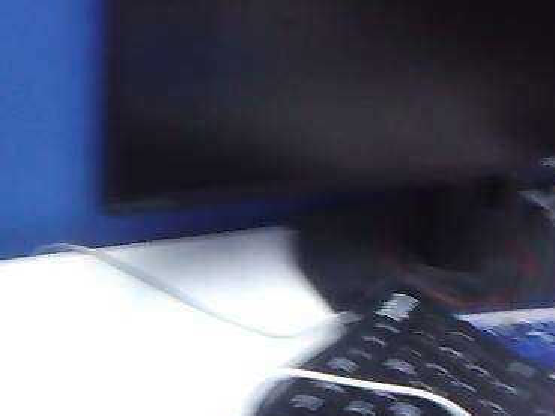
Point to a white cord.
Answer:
(439, 401)

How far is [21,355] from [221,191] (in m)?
0.187

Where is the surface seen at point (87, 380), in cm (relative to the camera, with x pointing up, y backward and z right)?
(-11.2, -44.3, -12.3)

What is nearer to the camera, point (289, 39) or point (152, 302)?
point (289, 39)

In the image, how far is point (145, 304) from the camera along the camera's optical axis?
0.508 metres

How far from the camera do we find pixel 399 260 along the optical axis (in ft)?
1.850

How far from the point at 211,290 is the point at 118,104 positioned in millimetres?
234

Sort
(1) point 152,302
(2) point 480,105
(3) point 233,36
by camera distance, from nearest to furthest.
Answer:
(3) point 233,36, (2) point 480,105, (1) point 152,302

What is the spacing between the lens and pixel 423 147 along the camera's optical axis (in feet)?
1.369

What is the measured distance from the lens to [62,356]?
0.456 metres

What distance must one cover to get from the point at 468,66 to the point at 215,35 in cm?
15.2

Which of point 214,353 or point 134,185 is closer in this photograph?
point 134,185

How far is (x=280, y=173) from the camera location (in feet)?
1.281

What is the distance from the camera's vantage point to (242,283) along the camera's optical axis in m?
0.541

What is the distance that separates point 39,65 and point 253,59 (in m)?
0.167

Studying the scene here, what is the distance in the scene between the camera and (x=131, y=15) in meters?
0.299

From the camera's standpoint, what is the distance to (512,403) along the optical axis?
0.434 metres

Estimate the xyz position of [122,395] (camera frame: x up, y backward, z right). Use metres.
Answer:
(-0.121, -0.439, -0.100)
